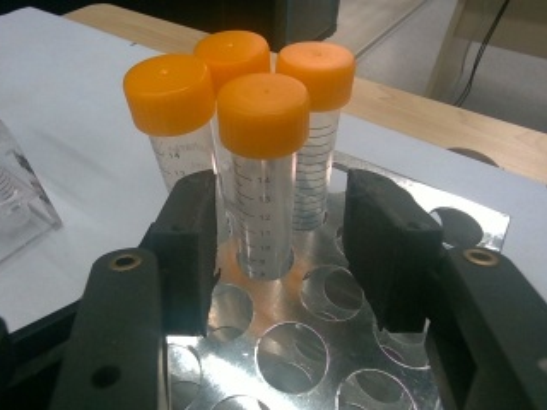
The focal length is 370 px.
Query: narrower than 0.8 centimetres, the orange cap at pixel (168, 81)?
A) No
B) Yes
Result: A)
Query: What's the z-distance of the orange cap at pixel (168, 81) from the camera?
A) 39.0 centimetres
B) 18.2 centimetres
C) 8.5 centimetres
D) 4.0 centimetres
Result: C)
